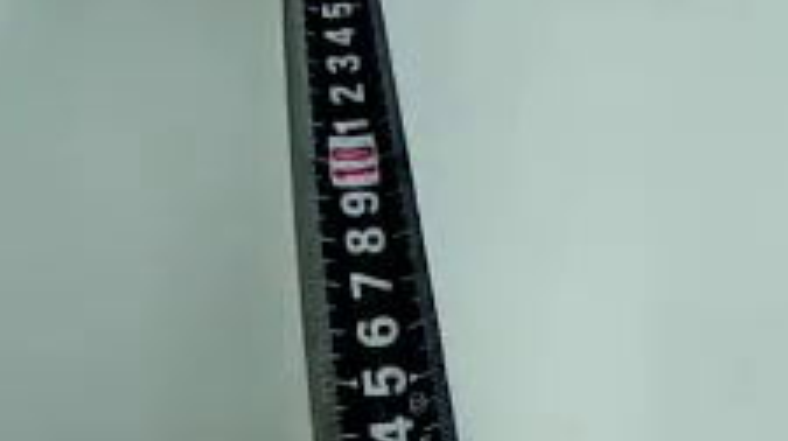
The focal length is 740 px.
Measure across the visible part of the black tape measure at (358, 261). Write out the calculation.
Physical size ≈ 2.4 cm
Edge pixels: (304, 271), (421, 251)
Size in the image = √((421 − 304)² + (271 − 251)²) = 119 px
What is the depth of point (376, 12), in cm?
18.0
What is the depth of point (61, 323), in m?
0.151
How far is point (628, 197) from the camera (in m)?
0.167
